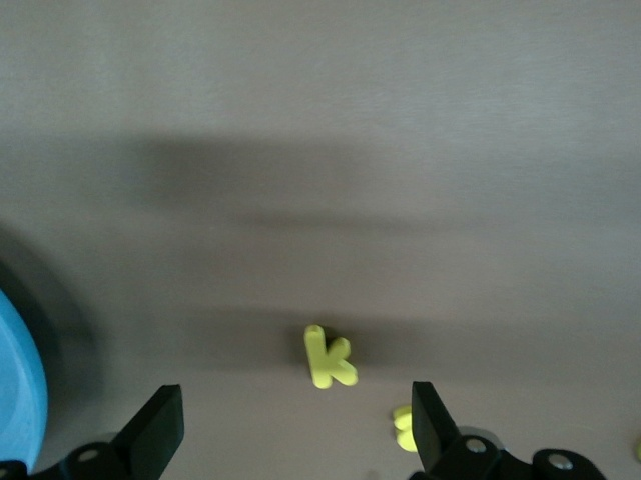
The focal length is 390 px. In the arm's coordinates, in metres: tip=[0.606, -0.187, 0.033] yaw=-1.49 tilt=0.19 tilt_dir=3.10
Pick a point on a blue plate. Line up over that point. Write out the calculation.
Blue plate: at (23, 385)
Spot straight below the gripper: (304, 347)
Offset right in the image ≈ -0.148 m
Offset up in the image ≈ -0.018 m
Image right, in the arm's axes = (cos(yaw), sin(yaw)) = (cos(-1.49), sin(-1.49)) = (0.081, -0.997)
Image up, in the arm's axes = (-sin(yaw), cos(yaw)) = (0.997, 0.081)
Move = offset right × image right + offset up × image up = -0.148 × (0.081, -0.997) + (-0.018) × (0.997, 0.081) = (-0.030, 0.146) m
Target = tip + move = (0.606, -0.187) + (-0.030, 0.146) = (0.576, -0.041) m
Distance to move = √((-0.030)² + 0.146²) = 0.149 m
Lined up before moving (within 0.02 m)? 0.149 ≥ 0.02, so no
